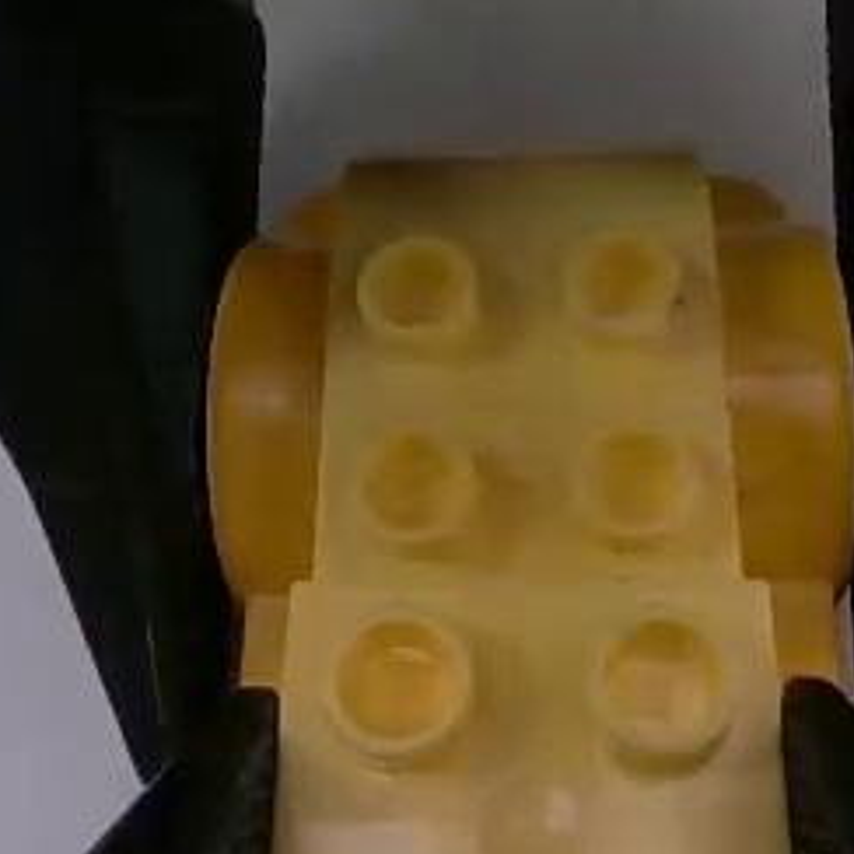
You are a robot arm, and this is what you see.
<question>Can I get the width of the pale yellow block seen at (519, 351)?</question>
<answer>About 0.030m.</answer>
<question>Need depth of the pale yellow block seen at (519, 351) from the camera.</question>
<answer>Roughly 0.103m from the viewpoint.</answer>
